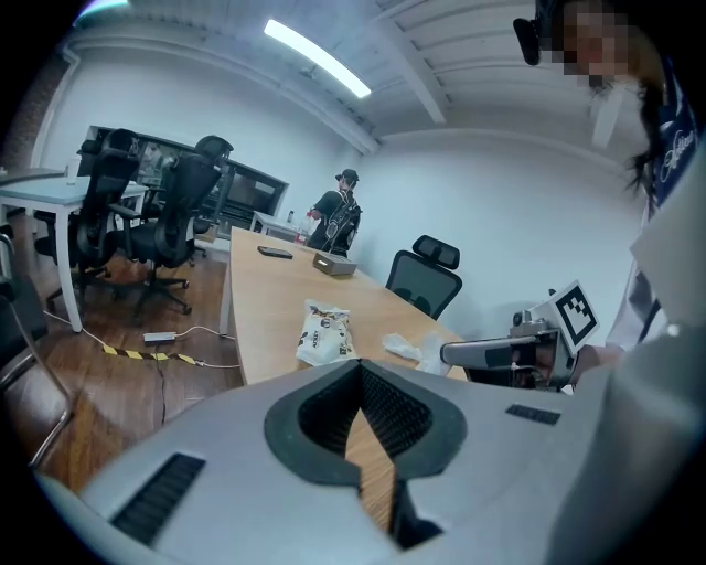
Given the person at 338,220 and the wet wipe pack at 325,332, return the one closer to the camera.
the wet wipe pack
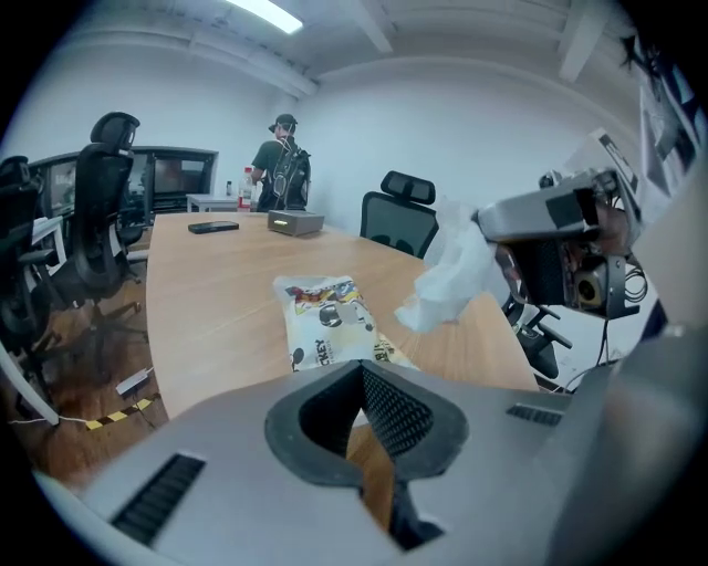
Given pixel 318,249 and pixel 455,343, return the one closer to the camera.
pixel 455,343
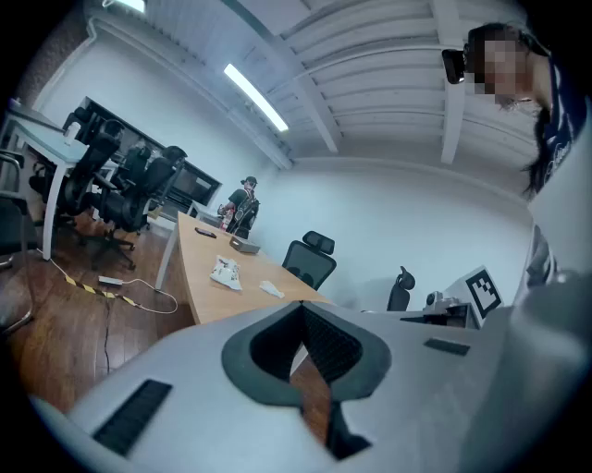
Given the pack at 225,272 and pixel 294,110, return the one closer to the camera.
the pack at 225,272
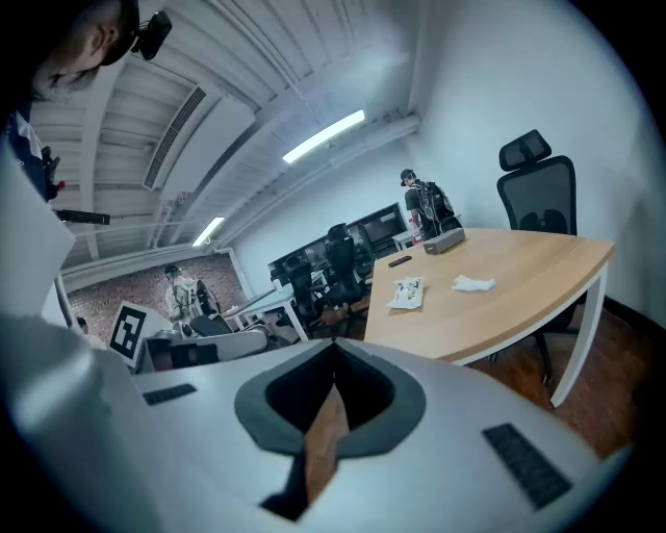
Given pixel 252,235 and the pack at 407,295, return the one closer to the camera.
the pack at 407,295
